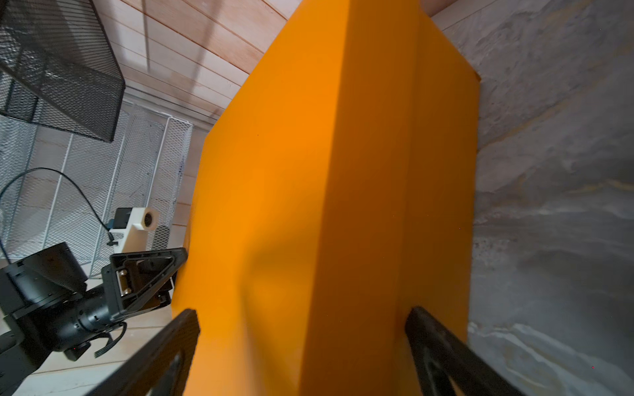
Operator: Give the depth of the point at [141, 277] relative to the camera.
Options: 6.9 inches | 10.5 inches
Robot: 10.5 inches
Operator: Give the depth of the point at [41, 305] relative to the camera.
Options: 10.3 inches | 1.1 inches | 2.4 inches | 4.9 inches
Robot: 10.3 inches
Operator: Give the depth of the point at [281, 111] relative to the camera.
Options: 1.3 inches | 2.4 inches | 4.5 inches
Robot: 4.5 inches
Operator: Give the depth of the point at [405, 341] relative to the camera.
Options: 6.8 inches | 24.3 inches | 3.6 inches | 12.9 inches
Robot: 3.6 inches
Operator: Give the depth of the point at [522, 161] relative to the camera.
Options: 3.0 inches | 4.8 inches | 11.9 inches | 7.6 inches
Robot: 4.8 inches
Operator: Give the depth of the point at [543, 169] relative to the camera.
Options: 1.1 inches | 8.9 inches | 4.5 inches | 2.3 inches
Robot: 4.5 inches
